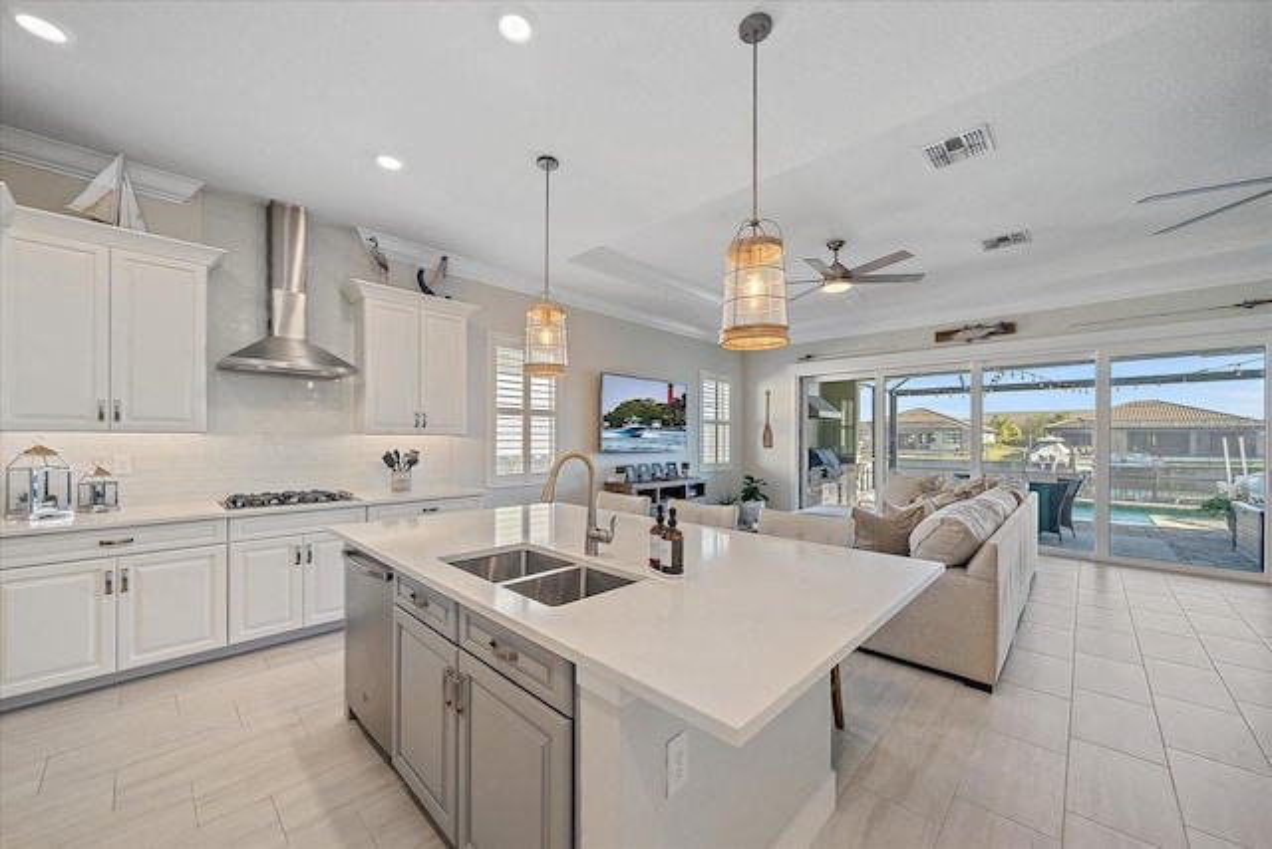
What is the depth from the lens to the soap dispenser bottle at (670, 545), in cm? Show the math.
Edges: (673, 507), (671, 575)
Real size parallel to the image plane: about 22.4 cm
Apparent size = sqrt((673 - 671)^2 + (575 - 507)^2) = 68 px
Focal length: about 500 px
Distance from the camera = focal length * real size / apparent size = 500 * 22.4 / 68 = 164.7 cm
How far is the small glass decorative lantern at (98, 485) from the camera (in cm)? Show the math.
Edges: (98, 464), (98, 512)
Real size parallel to the image plane: about 27.4 cm
Apparent size = 512 - 464 = 48 px
Distance from the camera = focal length * real size / apparent size = 500 * 27.4 / 48 = 285.4 cm
